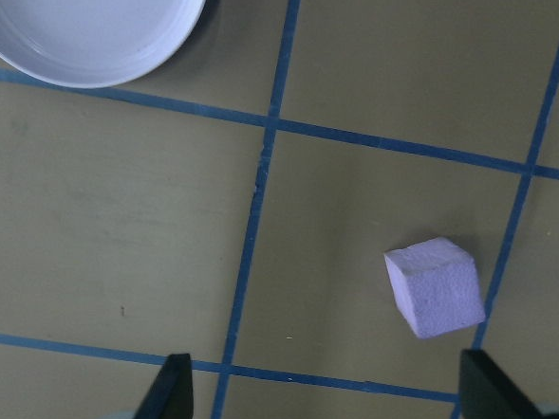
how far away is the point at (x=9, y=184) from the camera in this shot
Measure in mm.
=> Looks like 385 mm.
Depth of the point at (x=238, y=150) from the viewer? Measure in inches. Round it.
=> Depth: 15 in.
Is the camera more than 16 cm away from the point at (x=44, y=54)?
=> Yep
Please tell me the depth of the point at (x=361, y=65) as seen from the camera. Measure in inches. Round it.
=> 15 in.
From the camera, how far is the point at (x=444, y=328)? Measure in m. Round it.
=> Estimated at 0.36 m.
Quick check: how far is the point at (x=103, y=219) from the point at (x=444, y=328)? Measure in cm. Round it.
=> That's roughly 31 cm.
